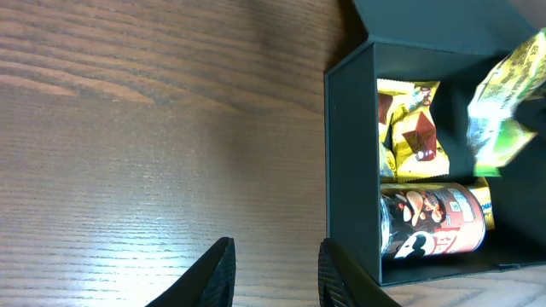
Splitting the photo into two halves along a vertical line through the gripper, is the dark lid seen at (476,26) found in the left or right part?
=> right
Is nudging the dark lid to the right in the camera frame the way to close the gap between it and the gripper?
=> no
